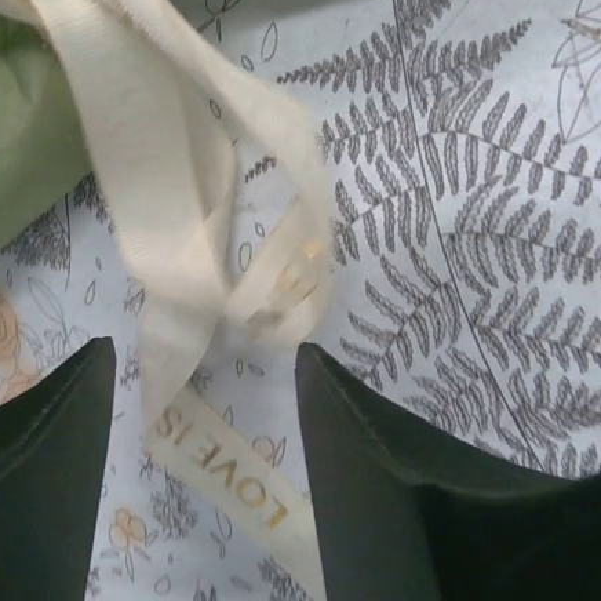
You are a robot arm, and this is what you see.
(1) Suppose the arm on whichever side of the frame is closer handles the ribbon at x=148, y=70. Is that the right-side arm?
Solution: no
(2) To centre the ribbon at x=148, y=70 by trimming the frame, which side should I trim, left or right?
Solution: right
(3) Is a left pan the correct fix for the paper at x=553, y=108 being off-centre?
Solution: no
